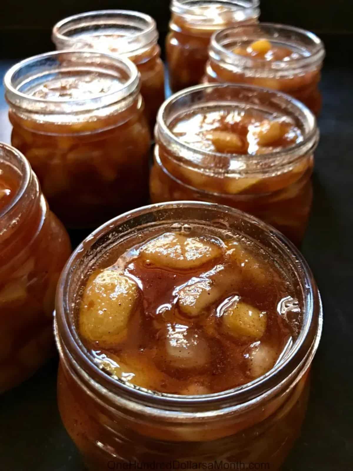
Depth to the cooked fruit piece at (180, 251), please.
About 20.9 cm
